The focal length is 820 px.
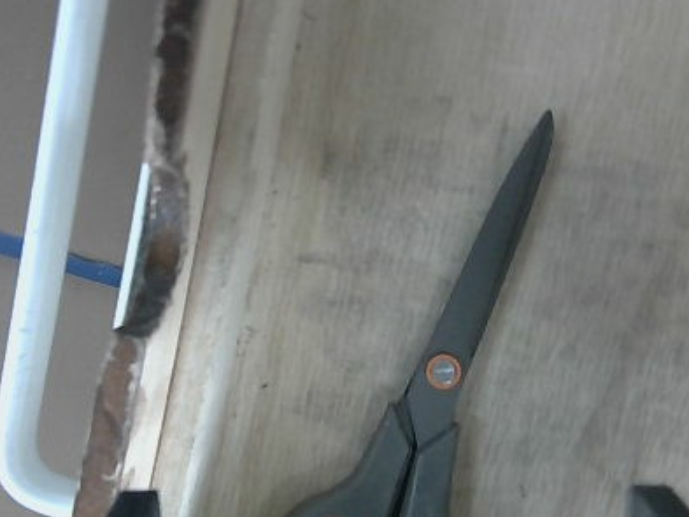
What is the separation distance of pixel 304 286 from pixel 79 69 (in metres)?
0.09

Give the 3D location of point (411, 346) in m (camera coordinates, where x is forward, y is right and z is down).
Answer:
(0.249, 0.020, 0.027)

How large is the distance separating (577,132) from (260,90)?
94mm

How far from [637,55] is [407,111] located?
2.64 inches

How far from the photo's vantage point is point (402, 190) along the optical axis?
0.24 metres

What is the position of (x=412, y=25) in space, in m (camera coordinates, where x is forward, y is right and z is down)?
(0.242, 0.020, -0.067)

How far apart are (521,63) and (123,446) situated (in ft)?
0.50

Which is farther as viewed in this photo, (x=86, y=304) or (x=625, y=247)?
(x=86, y=304)

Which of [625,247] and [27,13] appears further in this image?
[27,13]

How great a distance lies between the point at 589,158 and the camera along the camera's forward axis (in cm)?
24.1

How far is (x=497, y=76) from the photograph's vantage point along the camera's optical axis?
9.49 inches

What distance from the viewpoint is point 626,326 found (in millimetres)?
244

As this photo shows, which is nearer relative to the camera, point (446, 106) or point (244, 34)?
point (244, 34)

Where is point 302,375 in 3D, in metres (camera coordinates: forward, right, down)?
(0.251, -0.013, 0.036)

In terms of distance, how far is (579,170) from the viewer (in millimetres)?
242

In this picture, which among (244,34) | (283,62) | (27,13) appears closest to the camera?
(244,34)

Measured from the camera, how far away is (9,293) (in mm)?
369

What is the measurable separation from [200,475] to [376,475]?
2.11 inches

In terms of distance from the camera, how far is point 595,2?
0.780 feet

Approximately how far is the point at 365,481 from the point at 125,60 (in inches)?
8.53

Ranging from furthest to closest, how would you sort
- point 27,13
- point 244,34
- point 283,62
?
1. point 27,13
2. point 283,62
3. point 244,34

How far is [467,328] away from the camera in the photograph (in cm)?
24.3

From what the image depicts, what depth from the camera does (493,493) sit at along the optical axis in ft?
0.82
